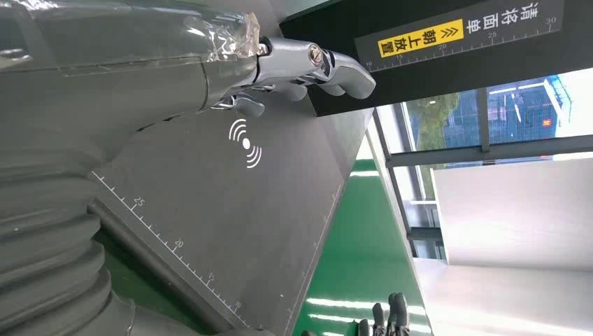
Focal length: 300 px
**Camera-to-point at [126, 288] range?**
22.8 cm

